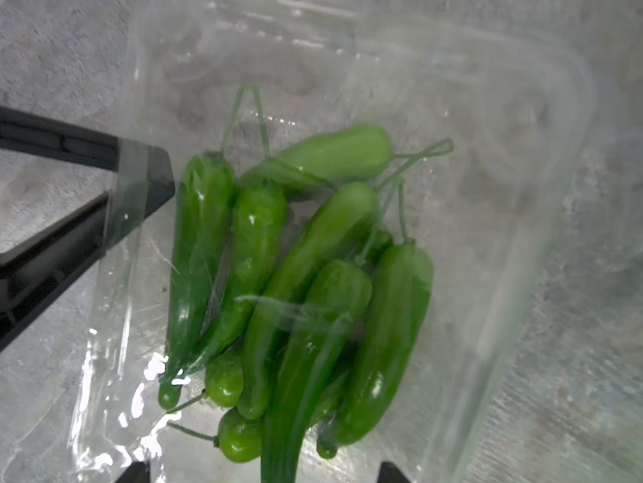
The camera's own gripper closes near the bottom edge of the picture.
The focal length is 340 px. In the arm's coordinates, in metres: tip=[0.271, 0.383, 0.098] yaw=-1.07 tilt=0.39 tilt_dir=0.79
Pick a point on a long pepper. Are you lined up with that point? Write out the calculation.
Long pepper: at (293, 401)
Where the gripper would land: (284, 419)
Error right in the image ≈ 0.003 m
Error up in the image ≈ 0.006 m
Image right, in the arm's axes = (cos(yaw), sin(yaw)) = (cos(-1.07), sin(-1.07)) = (0.480, -0.877)
Image up, in the arm's axes = (-sin(yaw), cos(yaw)) = (0.877, 0.480)
Move = error right × image right + error up × image up = 0.003 × (0.480, -0.877) + 0.006 × (0.877, 0.480) = (0.007, 0.000) m
Target = tip + move = (0.271, 0.383) + (0.007, 0.000) = (0.278, 0.383) m
Distance to move = √(0.007² + 0.000²) = 0.007 m
Lined up (within 0.02 m)? 0.007 < 0.02, so yes
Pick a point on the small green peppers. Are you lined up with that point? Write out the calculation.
Small green peppers: at (276, 275)
Where the gripper would land: (284, 419)
Error right in the image ≈ -0.004 m
Error up in the image ≈ 0.050 m
Image right, in the arm's axes = (cos(yaw), sin(yaw)) = (cos(-1.07), sin(-1.07)) = (0.480, -0.877)
Image up, in the arm's axes = (-sin(yaw), cos(yaw)) = (0.877, 0.480)
Move = error right × image right + error up × image up = -0.004 × (0.480, -0.877) + 0.050 × (0.877, 0.480) = (0.042, 0.028) m
Target = tip + move = (0.271, 0.383) + (0.042, 0.028) = (0.313, 0.411) m
Distance to move = √(0.042² + 0.028²) = 0.050 m
Lined up (within 0.02 m)? 0.050 ≥ 0.02, so no
